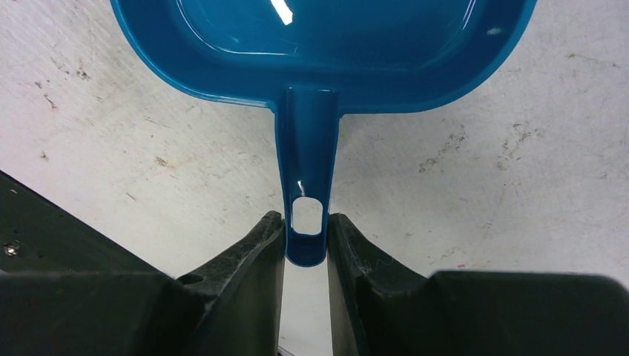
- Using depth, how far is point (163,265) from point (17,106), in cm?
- ~14.7cm
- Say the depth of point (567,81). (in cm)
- ~13.0cm
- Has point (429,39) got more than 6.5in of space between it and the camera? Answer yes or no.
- no
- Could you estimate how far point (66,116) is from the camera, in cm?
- ~16.1cm
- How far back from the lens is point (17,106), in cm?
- ~16.0cm
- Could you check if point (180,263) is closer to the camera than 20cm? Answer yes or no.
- no
